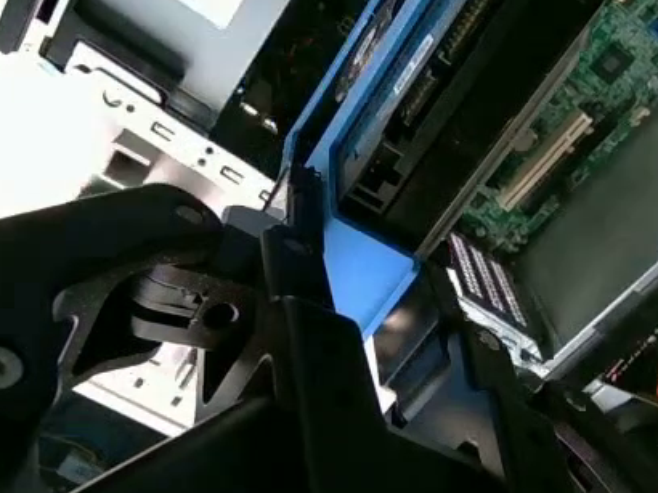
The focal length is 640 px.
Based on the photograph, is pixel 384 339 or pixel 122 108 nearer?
pixel 384 339

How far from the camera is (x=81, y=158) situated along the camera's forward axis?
1.601 feet

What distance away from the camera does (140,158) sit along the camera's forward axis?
441 mm

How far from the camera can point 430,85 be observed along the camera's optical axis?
0.14 m

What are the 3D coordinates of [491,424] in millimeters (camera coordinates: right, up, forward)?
(25, -27, 96)

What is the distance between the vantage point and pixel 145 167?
0.47 metres

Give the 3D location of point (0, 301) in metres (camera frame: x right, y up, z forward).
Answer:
(-0.039, -0.007, 0.074)

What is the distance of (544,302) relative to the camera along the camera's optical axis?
1.383ft

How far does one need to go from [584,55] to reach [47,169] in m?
0.40

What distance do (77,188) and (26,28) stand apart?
233 mm

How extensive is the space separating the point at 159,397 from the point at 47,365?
56.5 cm

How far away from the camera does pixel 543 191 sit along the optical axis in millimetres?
478

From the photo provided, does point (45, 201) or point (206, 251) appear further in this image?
point (45, 201)

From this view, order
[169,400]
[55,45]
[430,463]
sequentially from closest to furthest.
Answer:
[430,463] → [55,45] → [169,400]

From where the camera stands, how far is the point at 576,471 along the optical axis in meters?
0.11

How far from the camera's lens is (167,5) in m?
0.29

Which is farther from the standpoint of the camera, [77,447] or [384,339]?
[77,447]

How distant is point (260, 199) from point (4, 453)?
255mm

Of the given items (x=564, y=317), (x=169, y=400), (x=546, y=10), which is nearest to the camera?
(x=546, y=10)

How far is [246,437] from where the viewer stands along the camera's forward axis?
0.08 m

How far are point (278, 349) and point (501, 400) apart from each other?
0.123 feet

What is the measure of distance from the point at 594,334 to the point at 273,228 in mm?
291

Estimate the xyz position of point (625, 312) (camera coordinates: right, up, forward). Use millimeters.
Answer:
(163, -36, 348)
